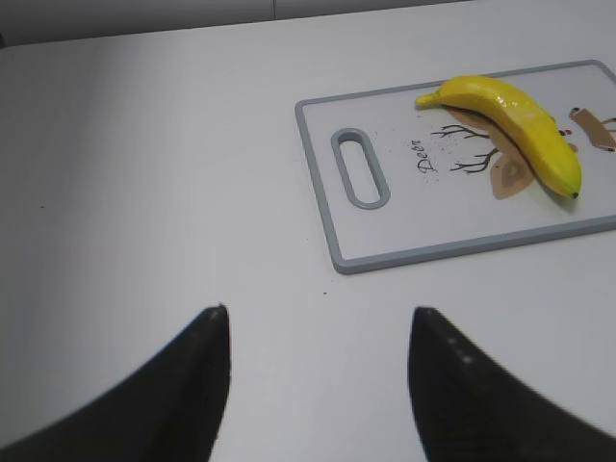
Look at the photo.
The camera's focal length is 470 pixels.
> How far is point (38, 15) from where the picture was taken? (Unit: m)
Roughly 0.640 m.
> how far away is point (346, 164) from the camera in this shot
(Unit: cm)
Roughly 47.2 cm.
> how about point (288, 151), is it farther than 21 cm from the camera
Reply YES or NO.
YES.
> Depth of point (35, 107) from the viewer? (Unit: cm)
Roughly 54.9 cm.
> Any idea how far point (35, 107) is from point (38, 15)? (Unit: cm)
Roughly 17.7 cm.
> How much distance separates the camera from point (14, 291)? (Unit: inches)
Roughly 15.4 in.
